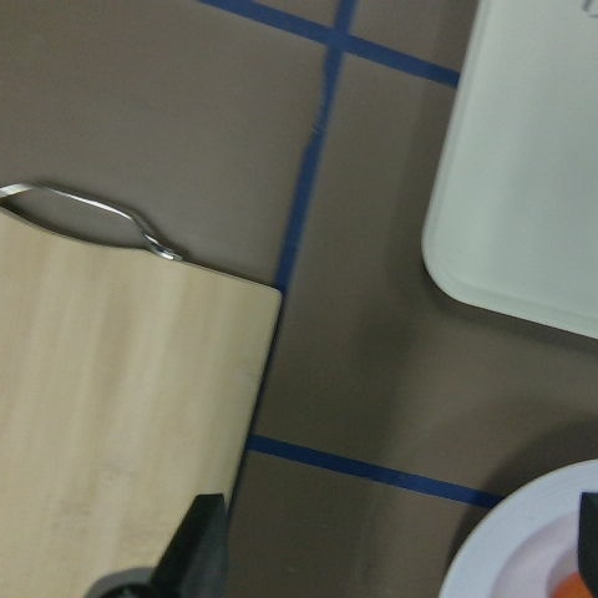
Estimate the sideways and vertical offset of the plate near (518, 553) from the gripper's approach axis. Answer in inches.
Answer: 3.8 inches to the right; 5.1 inches down
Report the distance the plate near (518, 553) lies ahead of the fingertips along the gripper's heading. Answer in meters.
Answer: 0.204 meters
